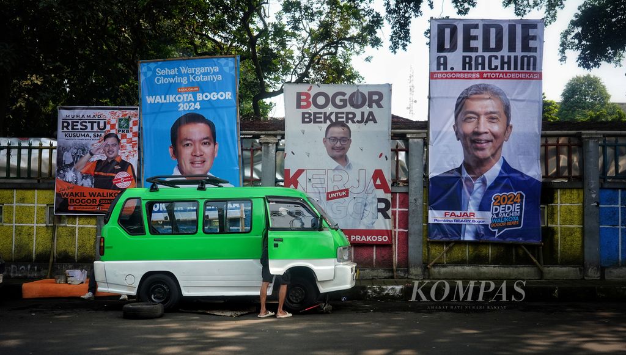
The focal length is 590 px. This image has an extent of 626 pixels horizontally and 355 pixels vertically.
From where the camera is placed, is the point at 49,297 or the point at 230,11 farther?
the point at 230,11

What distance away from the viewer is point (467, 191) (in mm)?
12070

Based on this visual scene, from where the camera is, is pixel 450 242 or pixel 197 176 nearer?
pixel 197 176

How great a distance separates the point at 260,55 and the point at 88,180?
1402 cm

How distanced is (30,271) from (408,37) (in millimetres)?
11872

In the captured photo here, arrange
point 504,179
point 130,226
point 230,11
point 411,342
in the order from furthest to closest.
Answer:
point 230,11
point 504,179
point 130,226
point 411,342

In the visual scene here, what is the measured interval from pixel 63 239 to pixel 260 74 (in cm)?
1358

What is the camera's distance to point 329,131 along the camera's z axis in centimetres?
1234

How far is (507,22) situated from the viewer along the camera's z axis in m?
12.0

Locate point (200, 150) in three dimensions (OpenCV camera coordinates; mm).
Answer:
(-2336, -573, 12289)

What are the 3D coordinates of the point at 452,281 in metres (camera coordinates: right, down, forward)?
(2.75, 2.05, 11.66)

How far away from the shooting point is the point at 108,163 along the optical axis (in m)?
12.6

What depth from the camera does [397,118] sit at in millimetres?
19312

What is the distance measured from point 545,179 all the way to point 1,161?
1175 centimetres

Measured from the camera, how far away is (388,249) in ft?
40.8

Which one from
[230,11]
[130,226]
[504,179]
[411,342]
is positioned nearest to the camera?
[411,342]

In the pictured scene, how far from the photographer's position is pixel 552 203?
12.3 metres

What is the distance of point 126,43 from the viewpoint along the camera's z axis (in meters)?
19.7

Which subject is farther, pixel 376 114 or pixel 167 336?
pixel 376 114

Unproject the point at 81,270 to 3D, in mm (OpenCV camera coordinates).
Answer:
(-4432, 1791, 11305)

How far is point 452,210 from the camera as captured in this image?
12133mm

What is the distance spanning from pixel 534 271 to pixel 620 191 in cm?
242

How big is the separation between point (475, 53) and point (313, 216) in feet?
17.2
